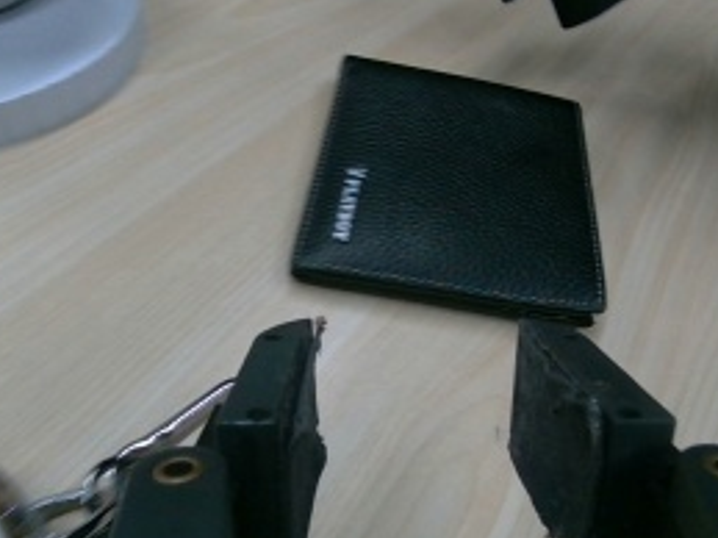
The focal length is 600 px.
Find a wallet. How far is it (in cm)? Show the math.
Location: (447, 220)
Edges: (317, 166), (595, 217)
Span in pixels = √((595 − 317)² + (217 − 166)²) = 283 px
Physical span ≈ 10.0 cm
Distance from the camera = focal length × physical span / span in pixels = 600 × 10.0 / 283 = 21.2 cm
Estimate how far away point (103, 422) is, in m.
0.152
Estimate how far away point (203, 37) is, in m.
0.272
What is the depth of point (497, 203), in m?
0.209
